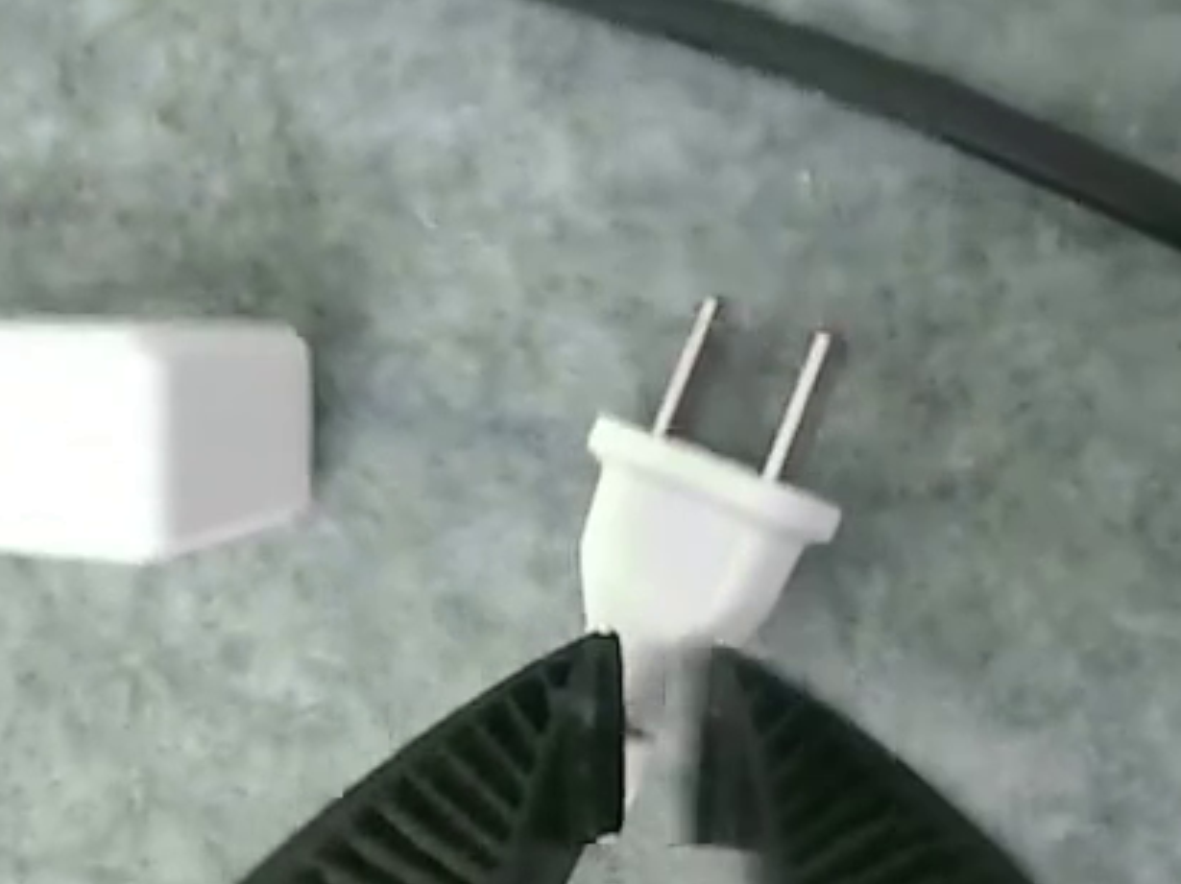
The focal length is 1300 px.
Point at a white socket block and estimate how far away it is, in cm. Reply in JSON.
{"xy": [53, 436], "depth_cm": 11.5}
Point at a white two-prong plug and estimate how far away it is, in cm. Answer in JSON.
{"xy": [707, 528], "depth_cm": 12.3}
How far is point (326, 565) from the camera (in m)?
0.14
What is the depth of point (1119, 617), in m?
0.13
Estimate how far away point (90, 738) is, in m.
0.15
